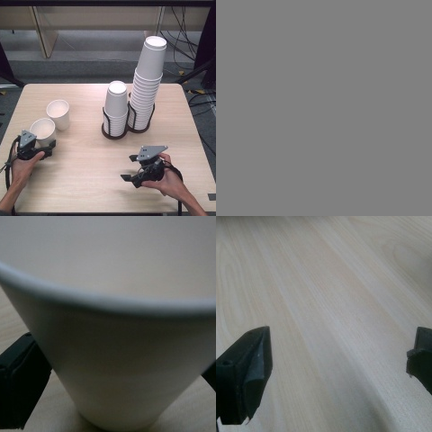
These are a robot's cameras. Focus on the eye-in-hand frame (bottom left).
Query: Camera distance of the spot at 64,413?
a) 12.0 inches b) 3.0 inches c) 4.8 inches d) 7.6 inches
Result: c
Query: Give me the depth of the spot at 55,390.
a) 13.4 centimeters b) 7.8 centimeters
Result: a
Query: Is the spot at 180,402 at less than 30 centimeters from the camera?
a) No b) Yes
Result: b
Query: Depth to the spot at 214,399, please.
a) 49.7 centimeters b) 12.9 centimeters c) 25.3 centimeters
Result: b
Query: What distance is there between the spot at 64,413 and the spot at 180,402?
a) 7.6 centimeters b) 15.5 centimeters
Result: a
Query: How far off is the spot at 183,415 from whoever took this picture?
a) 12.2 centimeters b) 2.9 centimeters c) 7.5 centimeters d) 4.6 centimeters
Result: a
